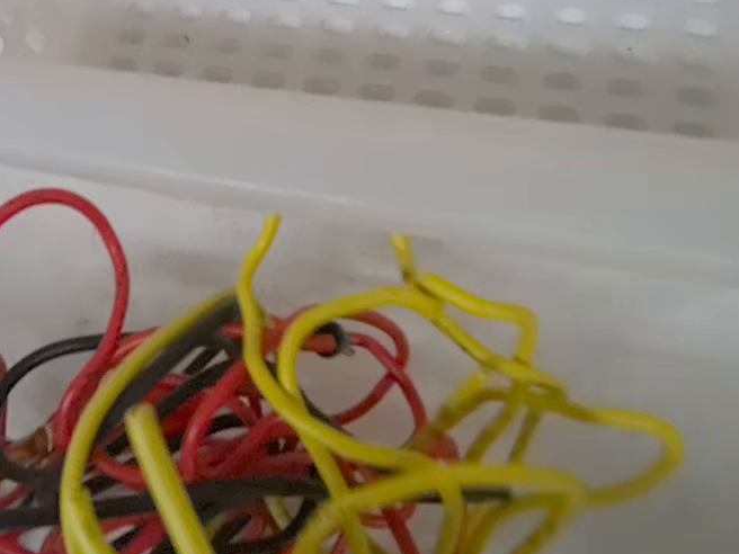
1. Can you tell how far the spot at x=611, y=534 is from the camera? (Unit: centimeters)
18.7
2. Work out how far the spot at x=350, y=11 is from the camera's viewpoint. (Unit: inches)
8.9
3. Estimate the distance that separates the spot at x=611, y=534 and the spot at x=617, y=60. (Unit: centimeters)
11.2
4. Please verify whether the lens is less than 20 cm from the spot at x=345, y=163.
yes
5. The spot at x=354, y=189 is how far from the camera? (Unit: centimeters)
10.1
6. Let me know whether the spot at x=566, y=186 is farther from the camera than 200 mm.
no
